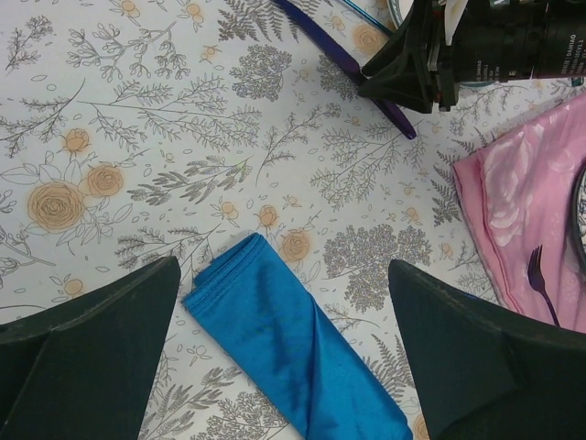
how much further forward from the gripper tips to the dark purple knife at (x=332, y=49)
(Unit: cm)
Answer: 30.8 cm forward.
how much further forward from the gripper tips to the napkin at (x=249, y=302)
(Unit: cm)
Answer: 6.3 cm forward.
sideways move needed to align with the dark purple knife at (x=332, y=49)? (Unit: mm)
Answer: Should be 50 mm to the right.
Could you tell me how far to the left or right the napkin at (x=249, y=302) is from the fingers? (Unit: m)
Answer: Just about 0.030 m to the left.
